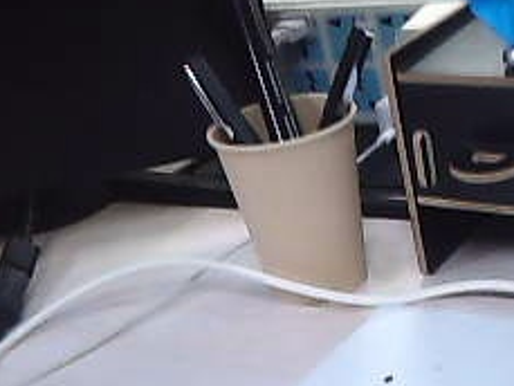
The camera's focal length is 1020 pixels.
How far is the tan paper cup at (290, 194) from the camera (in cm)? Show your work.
Real size ≈ 6.1 cm
Endpoints: (237, 199), (358, 189)
Apparent size = √((358 - 237)² + (199 - 189)²) = 121 px
Depth = focal length · real size / apparent size = 1020 · 6.1 / 121 = 51.4 cm
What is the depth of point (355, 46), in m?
0.50
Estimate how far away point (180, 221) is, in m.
0.66
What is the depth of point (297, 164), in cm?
48.8
